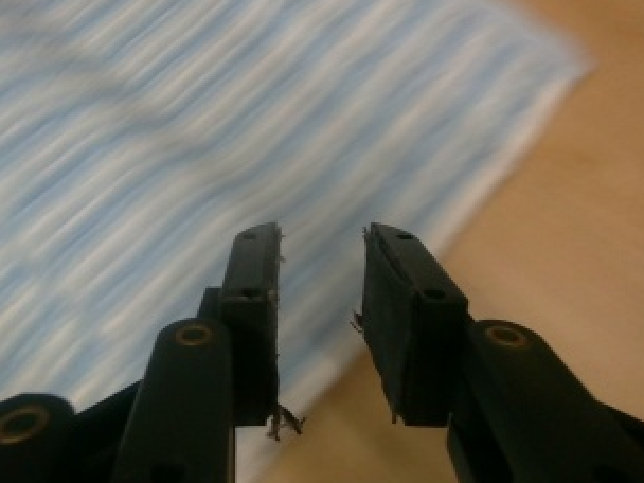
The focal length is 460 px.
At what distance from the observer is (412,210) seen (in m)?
0.165

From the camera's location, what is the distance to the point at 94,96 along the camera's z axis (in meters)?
0.165

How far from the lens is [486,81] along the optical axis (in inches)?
7.06

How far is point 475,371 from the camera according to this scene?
0.070 metres

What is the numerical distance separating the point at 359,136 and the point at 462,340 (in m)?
0.108

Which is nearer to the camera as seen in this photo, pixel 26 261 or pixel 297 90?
pixel 26 261

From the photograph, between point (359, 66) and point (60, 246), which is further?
point (359, 66)

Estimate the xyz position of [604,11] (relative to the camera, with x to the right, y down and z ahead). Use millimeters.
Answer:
(110, -90, 191)

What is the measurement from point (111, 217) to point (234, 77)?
7.0 centimetres

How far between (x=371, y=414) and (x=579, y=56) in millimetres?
155

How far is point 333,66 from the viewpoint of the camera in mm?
176

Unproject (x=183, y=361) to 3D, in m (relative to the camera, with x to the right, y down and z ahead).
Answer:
(-0.020, 0.017, 0.064)

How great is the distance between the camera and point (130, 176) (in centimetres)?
15.9

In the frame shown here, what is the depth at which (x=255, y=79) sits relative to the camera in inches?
6.80

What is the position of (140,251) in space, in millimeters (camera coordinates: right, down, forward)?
(-62, 3, 153)

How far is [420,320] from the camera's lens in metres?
0.077

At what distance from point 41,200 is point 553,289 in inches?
7.06

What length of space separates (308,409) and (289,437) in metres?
0.010

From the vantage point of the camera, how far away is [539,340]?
73mm

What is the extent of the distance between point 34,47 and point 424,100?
151mm

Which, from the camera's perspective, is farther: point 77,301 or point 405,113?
point 405,113
